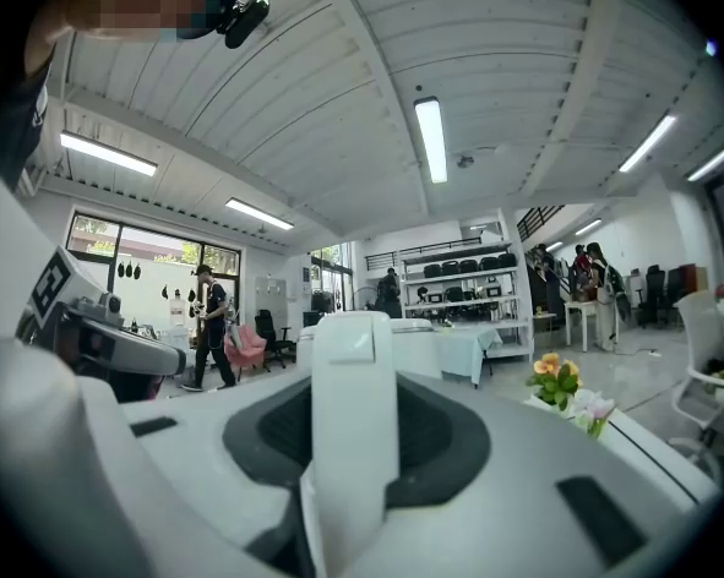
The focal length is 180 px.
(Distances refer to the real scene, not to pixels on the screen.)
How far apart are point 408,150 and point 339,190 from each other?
51.03 inches

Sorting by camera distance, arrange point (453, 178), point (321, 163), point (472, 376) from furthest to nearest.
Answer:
point (453, 178), point (321, 163), point (472, 376)

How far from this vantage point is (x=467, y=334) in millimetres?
1915

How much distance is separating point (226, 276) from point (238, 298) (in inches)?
23.81

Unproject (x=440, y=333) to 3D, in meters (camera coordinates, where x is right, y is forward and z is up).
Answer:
(1.008, 2.258, -0.583)

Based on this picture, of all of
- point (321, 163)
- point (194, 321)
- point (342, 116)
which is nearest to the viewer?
point (342, 116)

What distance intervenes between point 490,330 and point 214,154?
391.7 cm

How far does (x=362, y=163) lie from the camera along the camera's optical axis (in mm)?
2132

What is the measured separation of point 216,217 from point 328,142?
106.71 inches

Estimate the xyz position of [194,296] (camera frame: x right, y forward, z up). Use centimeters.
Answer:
(-343.1, 304.0, -19.4)

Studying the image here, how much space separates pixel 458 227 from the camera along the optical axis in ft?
25.654

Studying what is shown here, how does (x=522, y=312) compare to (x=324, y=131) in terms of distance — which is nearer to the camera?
(x=324, y=131)

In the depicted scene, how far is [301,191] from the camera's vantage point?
2.622 meters

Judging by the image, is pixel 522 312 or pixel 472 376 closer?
pixel 472 376

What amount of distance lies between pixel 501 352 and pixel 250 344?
13.995 feet

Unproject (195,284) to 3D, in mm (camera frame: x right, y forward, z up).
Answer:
(-3465, 3101, 58)

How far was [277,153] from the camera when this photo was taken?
1787 mm

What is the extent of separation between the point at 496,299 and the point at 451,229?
641.3cm

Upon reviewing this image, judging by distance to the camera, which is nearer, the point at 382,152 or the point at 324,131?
the point at 324,131

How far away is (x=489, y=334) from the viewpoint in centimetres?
195.4

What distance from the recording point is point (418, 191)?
2.576 metres

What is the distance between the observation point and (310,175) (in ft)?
7.504

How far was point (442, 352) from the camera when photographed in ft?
6.990
